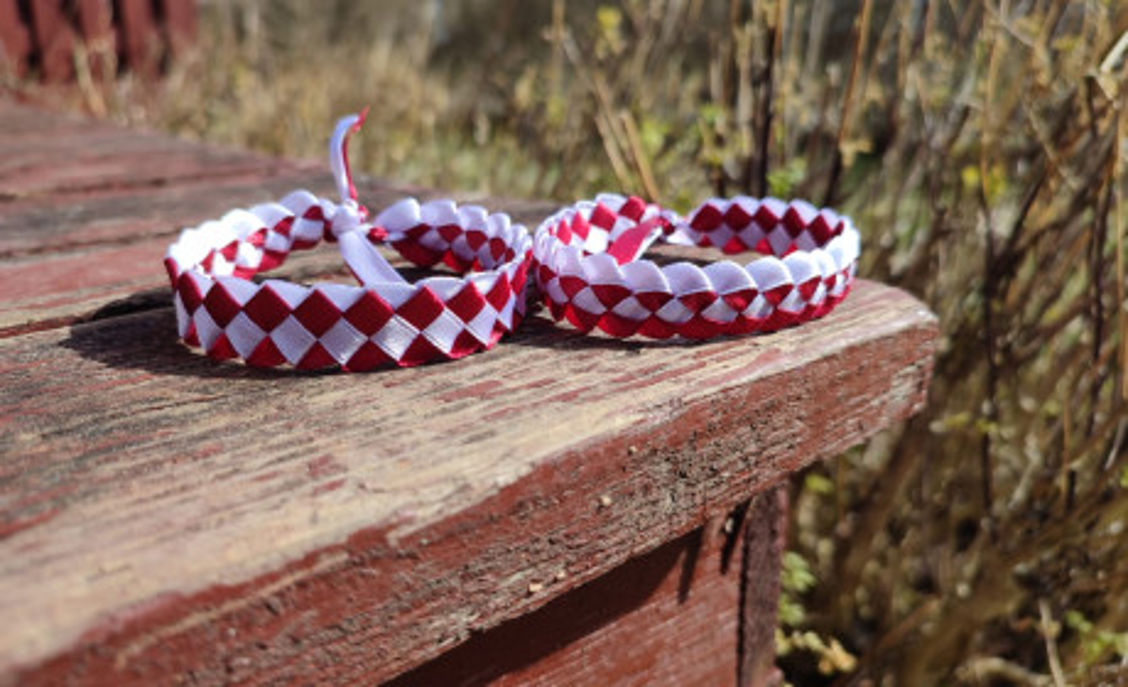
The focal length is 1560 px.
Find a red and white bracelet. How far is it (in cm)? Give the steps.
Position in the image: (346, 310)
Opposite edges: (175, 285), (523, 276)
Apparent size = √((523 - 175)² + (285 - 276)²) = 348 px
Physical size ≈ 6.5 cm
Depth = focal length × physical size / apparent size = 1560 × 6.5 / 348 = 29.1 cm
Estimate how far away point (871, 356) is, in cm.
31.0
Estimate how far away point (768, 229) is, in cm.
36.9
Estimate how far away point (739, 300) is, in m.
0.301
